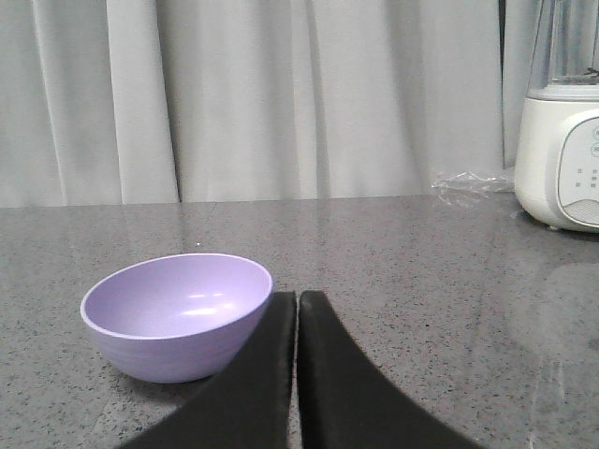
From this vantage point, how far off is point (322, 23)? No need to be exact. roughly 74cm
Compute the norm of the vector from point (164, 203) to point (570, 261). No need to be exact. roughly 59cm
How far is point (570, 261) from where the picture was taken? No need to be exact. roughly 51cm
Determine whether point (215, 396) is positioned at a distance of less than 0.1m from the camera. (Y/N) Y
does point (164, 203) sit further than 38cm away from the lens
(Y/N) Y
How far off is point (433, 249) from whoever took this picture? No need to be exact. roughly 55cm
